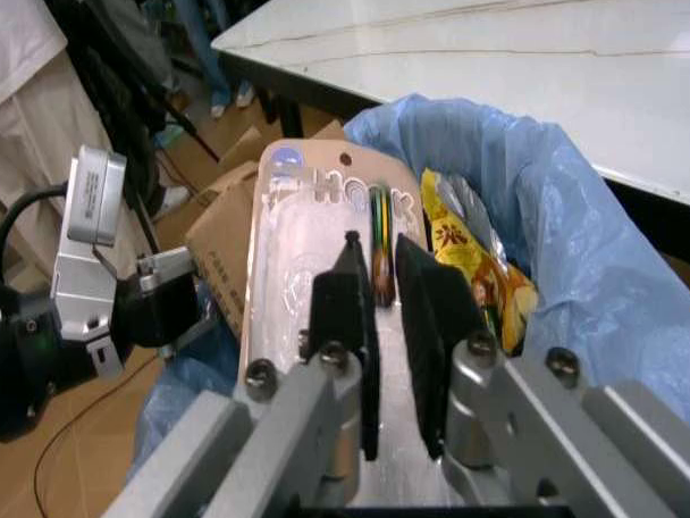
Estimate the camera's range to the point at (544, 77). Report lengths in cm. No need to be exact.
30

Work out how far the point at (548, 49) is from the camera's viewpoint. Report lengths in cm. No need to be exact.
33

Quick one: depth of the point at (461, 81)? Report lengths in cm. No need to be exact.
34

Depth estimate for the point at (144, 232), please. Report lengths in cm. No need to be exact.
134

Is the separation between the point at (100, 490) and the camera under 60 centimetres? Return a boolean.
false

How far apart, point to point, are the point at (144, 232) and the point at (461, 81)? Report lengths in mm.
1307

